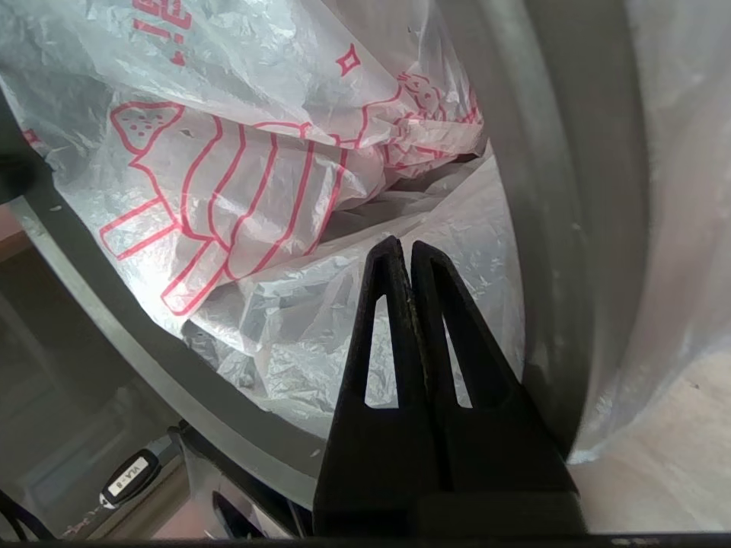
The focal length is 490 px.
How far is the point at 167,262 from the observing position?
203mm

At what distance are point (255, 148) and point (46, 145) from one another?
0.292 ft

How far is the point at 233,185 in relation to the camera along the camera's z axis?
19.6 centimetres

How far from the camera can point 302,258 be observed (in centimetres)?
20.0

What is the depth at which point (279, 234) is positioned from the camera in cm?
20.1

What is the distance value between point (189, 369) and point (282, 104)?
11.8 cm

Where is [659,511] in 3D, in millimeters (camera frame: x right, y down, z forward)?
(301, 244, 493)

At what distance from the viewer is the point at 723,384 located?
37.7 cm

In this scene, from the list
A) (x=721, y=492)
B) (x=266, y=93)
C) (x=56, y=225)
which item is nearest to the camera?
(x=266, y=93)

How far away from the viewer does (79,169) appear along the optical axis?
205 millimetres

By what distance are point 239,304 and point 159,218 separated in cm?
4.8

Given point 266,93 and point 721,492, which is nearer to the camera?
point 266,93

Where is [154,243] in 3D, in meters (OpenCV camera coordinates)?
(-0.087, -0.012, 0.202)

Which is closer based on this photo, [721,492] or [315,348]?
[315,348]

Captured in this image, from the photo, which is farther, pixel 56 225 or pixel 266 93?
pixel 56 225

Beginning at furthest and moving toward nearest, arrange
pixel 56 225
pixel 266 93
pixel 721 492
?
pixel 721 492 → pixel 56 225 → pixel 266 93

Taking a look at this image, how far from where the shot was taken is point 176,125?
0.196 metres

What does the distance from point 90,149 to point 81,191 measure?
0.018 metres

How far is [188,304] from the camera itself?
20.4 centimetres

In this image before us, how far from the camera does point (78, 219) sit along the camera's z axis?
0.214 m

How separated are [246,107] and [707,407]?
1.404 ft

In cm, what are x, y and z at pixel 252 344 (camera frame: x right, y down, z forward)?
(-4.4, 2.7, 19.2)

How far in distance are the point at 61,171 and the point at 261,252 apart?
0.304 feet
